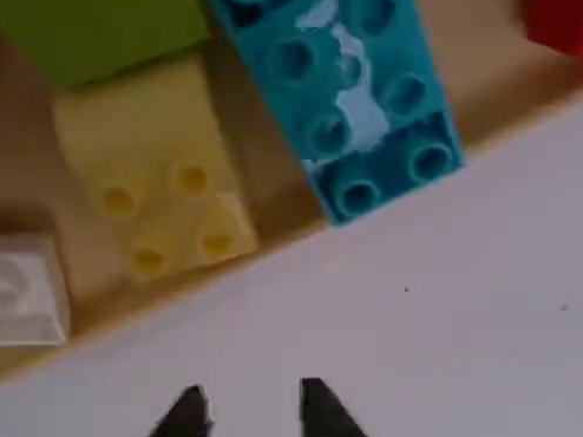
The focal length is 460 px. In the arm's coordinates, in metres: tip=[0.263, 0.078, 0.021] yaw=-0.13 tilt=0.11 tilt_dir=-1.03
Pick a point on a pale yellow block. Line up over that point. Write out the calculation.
Pale yellow block: pixel (157, 176)
Where the gripper would land: (244, 266)
Gap right in the picture ≈ -0.019 m
Gap up in the picture ≈ 0.040 m
Picture right, in the arm's axes = (cos(yaw), sin(yaw)) = (cos(-0.13), sin(-0.13)) = (0.992, -0.130)
Picture up, in the arm's axes = (-sin(yaw), cos(yaw)) = (0.130, 0.992)
Move = gap right × picture right + gap up × picture up = -0.019 × (0.992, -0.130) + 0.040 × (0.130, 0.992) = (-0.014, 0.042) m
Target = tip + move = (0.263, 0.078) + (-0.014, 0.042) = (0.249, 0.120) m
Distance to move = √((-0.014)² + 0.042²) = 0.044 m
Already lined up (within 0.02 m)? 0.044 ≥ 0.02, so no
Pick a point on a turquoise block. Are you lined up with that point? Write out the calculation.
Turquoise block: pixel (339, 80)
Where the gripper would land: (244, 266)
Gap right in the picture ≈ 0.018 m
Gap up in the picture ≈ 0.059 m
Picture right, in the arm's axes = (cos(yaw), sin(yaw)) = (cos(-0.13), sin(-0.13)) = (0.992, -0.130)
Picture up, in the arm's axes = (-sin(yaw), cos(yaw)) = (0.130, 0.992)
Move = gap right × picture right + gap up × picture up = 0.018 × (0.992, -0.130) + 0.059 × (0.130, 0.992) = (0.026, 0.056) m
Target = tip + move = (0.263, 0.078) + (0.026, 0.056) = (0.289, 0.134) m
Distance to move = √(0.026² + 0.056²) = 0.062 m
Lined up (within 0.02 m)? 0.062 ≥ 0.02, so no
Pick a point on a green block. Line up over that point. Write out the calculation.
Green block: pixel (79, 11)
Where the gripper would land: (244, 266)
Gap right in the picture ≈ -0.028 m
Gap up in the picture ≈ 0.072 m
Picture right, in the arm's axes = (cos(yaw), sin(yaw)) = (cos(-0.13), sin(-0.13)) = (0.992, -0.130)
Picture up, in the arm's axes = (-sin(yaw), cos(yaw)) = (0.130, 0.992)
Move = gap right × picture right + gap up × picture up = -0.028 × (0.992, -0.130) + 0.072 × (0.130, 0.992) = (-0.018, 0.075) m
Target = tip + move = (0.263, 0.078) + (-0.018, 0.075) = (0.245, 0.153) m
Distance to move = √((-0.018)² + 0.075²) = 0.077 m
Already lined up (within 0.02 m)? 0.077 ≥ 0.02, so no
